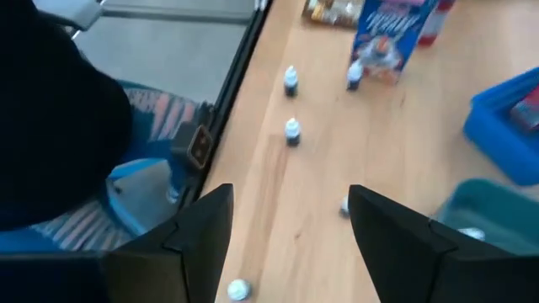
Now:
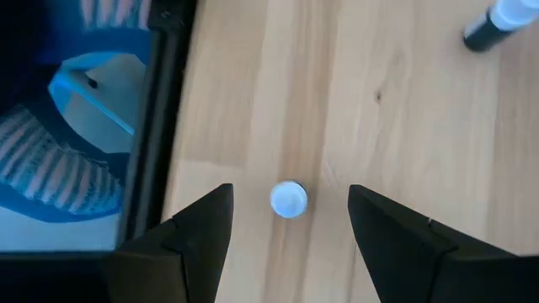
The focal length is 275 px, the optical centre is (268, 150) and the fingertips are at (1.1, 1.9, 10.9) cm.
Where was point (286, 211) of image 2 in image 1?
[235, 296]
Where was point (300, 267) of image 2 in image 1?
out of view
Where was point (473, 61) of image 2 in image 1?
[344, 224]
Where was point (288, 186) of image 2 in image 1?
[238, 282]
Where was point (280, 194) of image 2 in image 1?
[233, 286]
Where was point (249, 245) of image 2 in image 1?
out of view
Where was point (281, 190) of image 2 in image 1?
[234, 284]
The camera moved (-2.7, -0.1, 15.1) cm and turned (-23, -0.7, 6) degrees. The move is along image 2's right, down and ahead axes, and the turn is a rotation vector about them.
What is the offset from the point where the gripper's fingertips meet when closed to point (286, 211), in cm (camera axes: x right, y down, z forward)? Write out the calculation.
Match in image 1: (235, 296)
Lens distortion: small
Corrected for the turn = (235, 296) rotated by (23, 0.7, -6) degrees = (250, 176)
Disparity in x = 250 - 286 = -36 px
Pixels from centre = 250 - 268 = -18 px
Depth = (focal length × move right - pixels from centre × move ahead) / disparity = (275 × (-2.7) - (-18) × 15.1) / (-36) = (-742.5 - (-271.8)) / (-36) = -470.7 / (-36) = 13.1 cm
Right of the camera = (x - centre x) × depth / focal length = (286 - 268) × 13.1 / 275 = 0.9 cm
Down from the camera = (y - centre y) × depth / focal length = (211 - 150) × 13.1 / 275 = 2.9 cm
Offset = (right, down, depth) - fingertips = (0.9, 2.9, 13.1) - (1.1, 1.9, 10.9) = (-0.2, 1.0, 2.2) cm
Between the fingers? no
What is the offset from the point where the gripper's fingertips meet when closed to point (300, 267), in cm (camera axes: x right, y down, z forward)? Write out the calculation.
Match in image 1: out of view, so can't triangulate
Estimated depth ≈ 16.2 cm
Right of the camera = (x - centre x) × depth / focal length = (300 - 268) × 16.2 / 275 = 1.9 cm
Down from the camera = (y - centre y) × depth / focal length = (267 - 150) × 16.2 / 275 = 6.9 cm
Offset = (right, down, depth) - fingertips = (1.9, 6.9, 16.2) - (1.1, 1.9, 10.9) = (0.8, 5.0, 5.3) cm
Between the fingers? no
